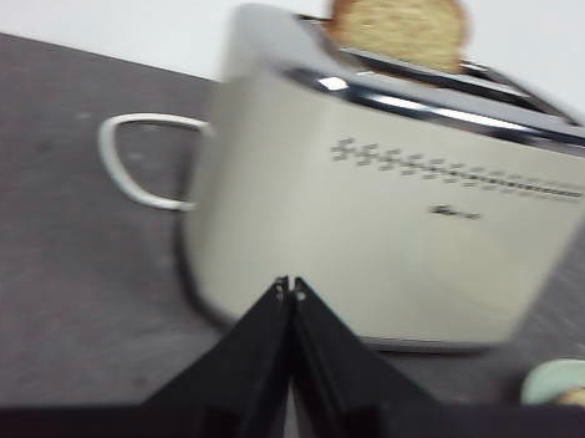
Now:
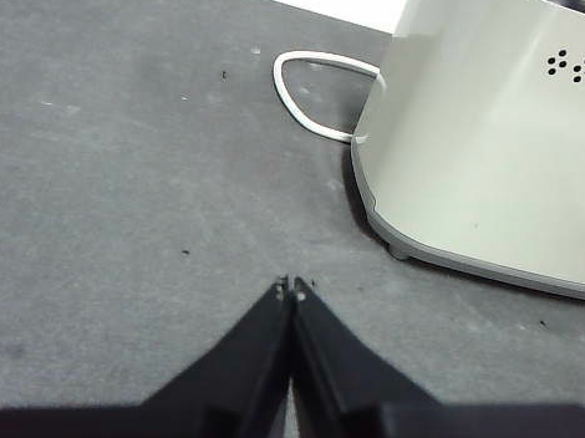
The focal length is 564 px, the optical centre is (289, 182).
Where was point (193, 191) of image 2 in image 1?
[1, 292]
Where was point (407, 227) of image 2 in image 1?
[233, 305]
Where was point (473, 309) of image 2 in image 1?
hidden
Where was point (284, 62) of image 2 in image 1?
[113, 127]
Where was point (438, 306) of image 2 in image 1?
hidden
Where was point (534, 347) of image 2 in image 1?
hidden
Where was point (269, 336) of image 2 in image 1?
on the gripper
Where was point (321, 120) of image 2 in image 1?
[153, 188]
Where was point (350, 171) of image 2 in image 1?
[180, 245]
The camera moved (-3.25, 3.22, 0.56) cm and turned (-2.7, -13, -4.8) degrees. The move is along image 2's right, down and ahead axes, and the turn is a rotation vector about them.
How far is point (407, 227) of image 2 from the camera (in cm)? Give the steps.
In image 1: (233, 305)
Lens distortion: small
Without the rotation = (233, 305) rotated by (2.7, 13, 4.8) degrees = (352, 278)
Shift in x = 352 - 407 = -55 px
Pixels from centre = 352 - 289 = 63 px
Depth = (focal length * move right - pixels from centre * move ahead) / shift = (564 * (-3.25) - 63 * 0.56) / (-55) = (-1833 - 35.28) / (-55) = -1868.28 / (-55) = 34.0 cm
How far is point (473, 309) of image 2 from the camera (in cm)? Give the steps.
In image 1: hidden, so can't triangulate
Estimated depth ~ 34.1 cm
